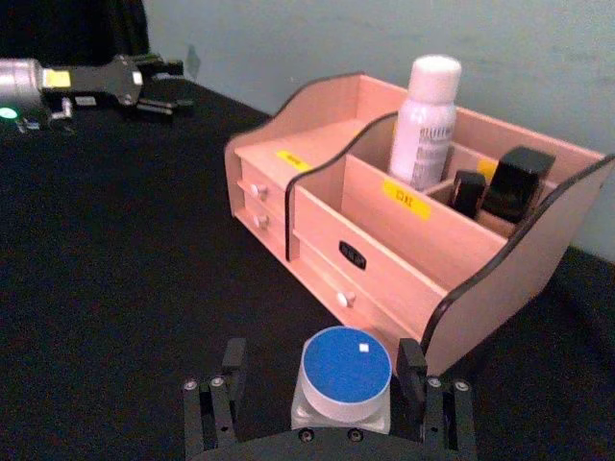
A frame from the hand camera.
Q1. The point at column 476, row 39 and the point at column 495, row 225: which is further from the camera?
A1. point at column 476, row 39

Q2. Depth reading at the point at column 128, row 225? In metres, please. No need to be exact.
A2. 0.43

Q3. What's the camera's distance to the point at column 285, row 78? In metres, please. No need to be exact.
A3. 0.65

